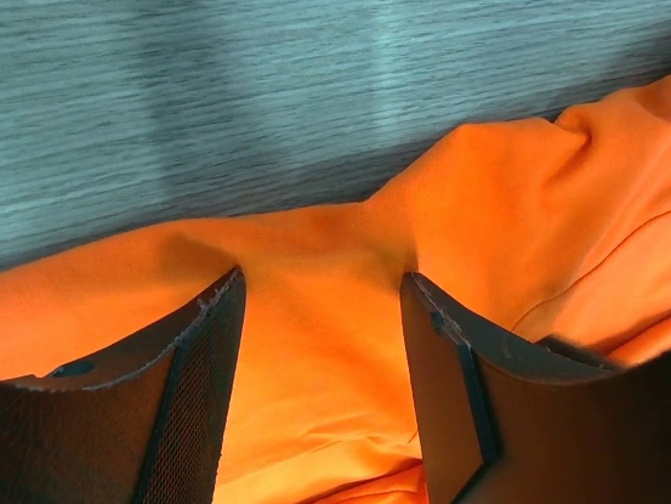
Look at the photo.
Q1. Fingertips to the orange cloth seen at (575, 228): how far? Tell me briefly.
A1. Measured from the fingertips, the orange cloth seen at (575, 228) is 98 millimetres away.

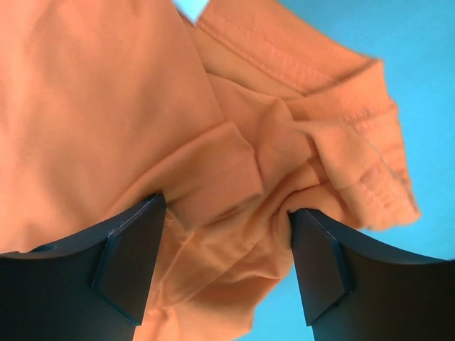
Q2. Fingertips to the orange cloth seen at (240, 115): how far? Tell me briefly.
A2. Measured from the fingertips, the orange cloth seen at (240, 115) is 47 millimetres away.

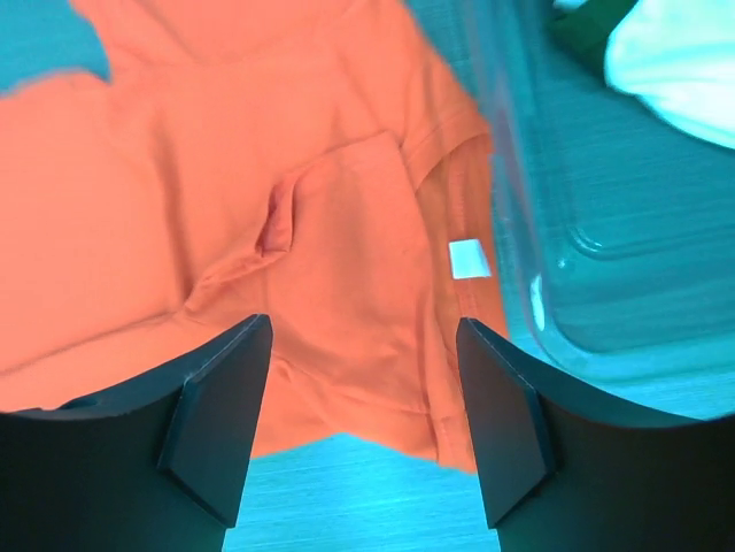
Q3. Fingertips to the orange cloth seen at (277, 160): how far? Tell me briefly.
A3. Measured from the fingertips, the orange cloth seen at (277, 160) is 212 millimetres away.

